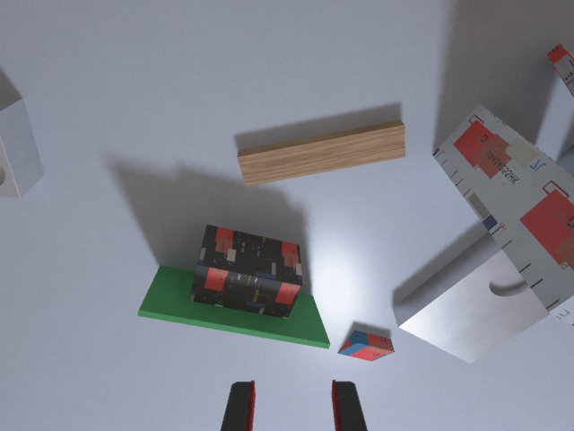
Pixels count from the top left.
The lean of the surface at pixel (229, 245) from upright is 0 deg.
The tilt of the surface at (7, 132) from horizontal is 90 deg.
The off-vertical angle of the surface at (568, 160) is 0 deg.
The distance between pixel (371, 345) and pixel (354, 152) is 25.8cm.
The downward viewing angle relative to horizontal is 55 deg.
